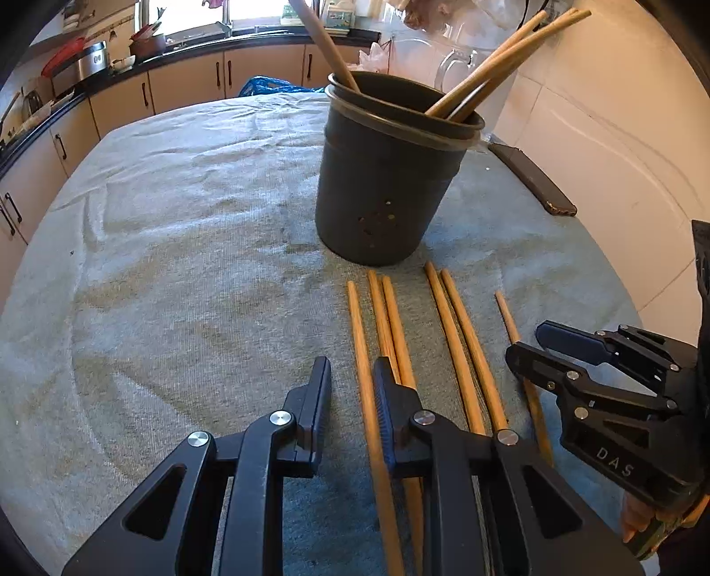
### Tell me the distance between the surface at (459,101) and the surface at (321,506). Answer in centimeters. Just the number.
20.9

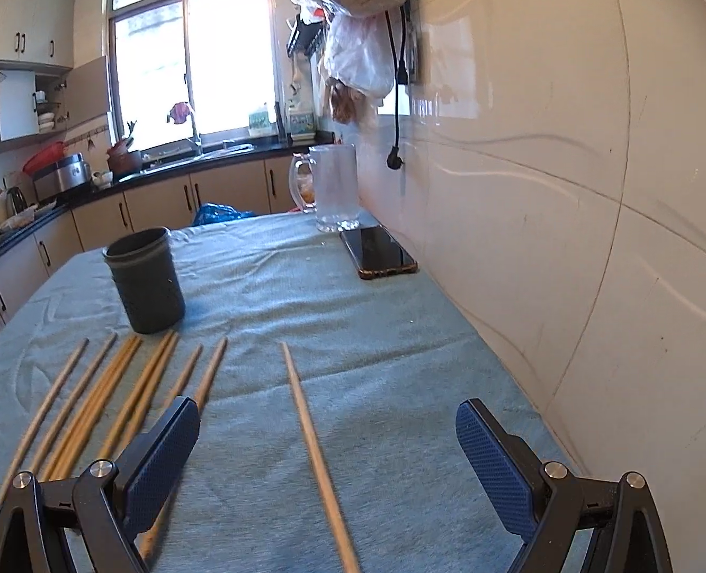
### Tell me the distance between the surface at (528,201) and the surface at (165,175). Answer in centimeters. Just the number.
153.3

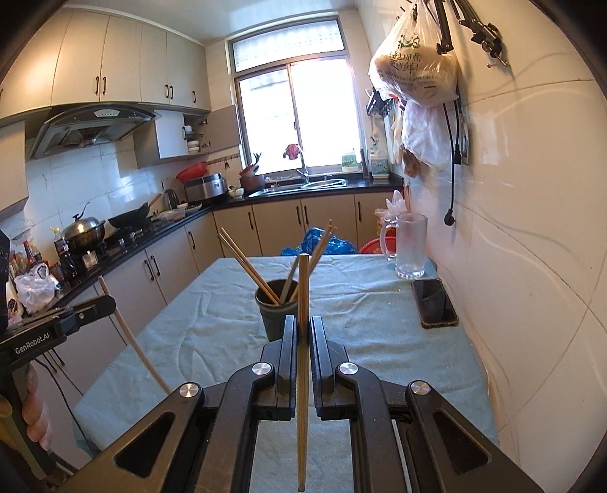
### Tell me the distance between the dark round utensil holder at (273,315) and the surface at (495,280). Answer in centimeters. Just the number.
50.8

